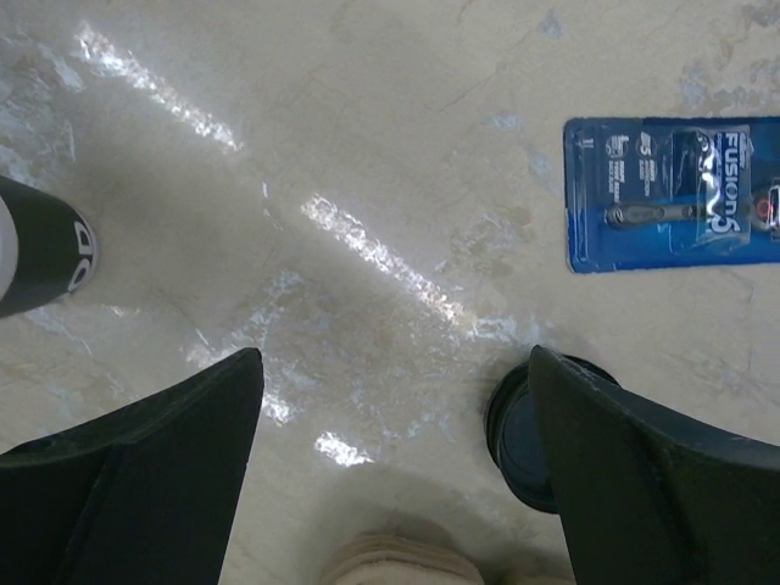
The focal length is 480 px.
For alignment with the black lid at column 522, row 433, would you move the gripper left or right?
From what I can see, right.
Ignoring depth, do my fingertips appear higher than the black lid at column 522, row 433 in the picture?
Yes.
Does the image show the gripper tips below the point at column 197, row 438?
No.
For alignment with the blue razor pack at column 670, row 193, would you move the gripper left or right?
From what I can see, right.
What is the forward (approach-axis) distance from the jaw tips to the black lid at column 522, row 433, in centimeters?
Around 4.2 centimeters to go.
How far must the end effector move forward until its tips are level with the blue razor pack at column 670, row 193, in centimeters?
18.4 centimeters from the fingertips.
